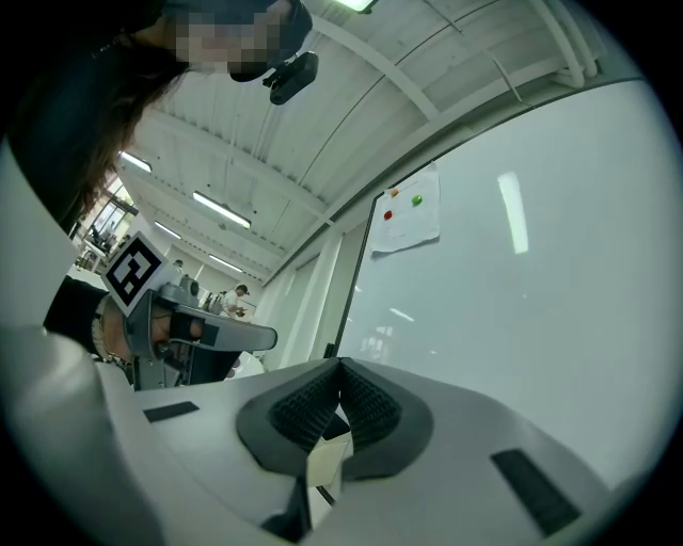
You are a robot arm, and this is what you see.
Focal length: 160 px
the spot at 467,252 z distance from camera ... 21.8 cm
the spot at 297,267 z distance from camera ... 345.6 cm
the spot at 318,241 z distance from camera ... 250.2 cm
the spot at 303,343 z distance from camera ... 160.4 cm
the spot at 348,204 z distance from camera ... 192.3 cm
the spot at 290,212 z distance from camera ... 240.8 cm
